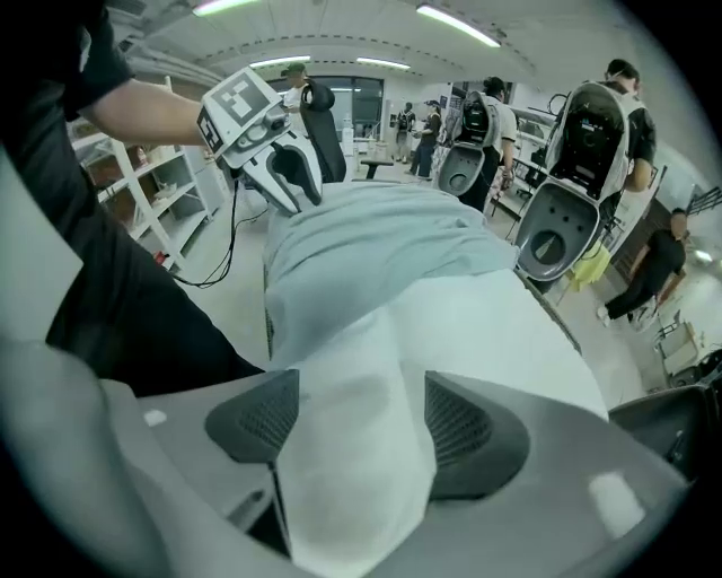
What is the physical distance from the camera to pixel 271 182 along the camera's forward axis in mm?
180

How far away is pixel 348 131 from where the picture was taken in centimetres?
396.3

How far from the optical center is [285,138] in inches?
6.96

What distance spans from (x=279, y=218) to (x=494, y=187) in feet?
8.92

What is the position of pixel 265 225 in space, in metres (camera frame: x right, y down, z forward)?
(-1.106, -0.741, 1.732)

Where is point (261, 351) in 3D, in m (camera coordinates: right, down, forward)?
(-0.588, 0.363, 0.876)

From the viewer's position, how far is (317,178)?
0.21 meters

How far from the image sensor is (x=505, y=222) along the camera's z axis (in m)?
2.07

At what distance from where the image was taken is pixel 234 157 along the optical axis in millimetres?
146

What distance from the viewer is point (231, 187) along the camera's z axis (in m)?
2.42

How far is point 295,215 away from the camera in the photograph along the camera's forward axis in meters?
0.21

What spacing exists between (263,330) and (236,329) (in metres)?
0.21

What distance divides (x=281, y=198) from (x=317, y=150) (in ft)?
2.51

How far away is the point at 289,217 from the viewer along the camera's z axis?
0.22 m

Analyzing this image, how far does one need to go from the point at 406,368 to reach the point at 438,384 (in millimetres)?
51

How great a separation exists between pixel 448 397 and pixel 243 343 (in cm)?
116.6

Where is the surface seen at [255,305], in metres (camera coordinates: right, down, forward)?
(-0.745, 0.111, 1.074)
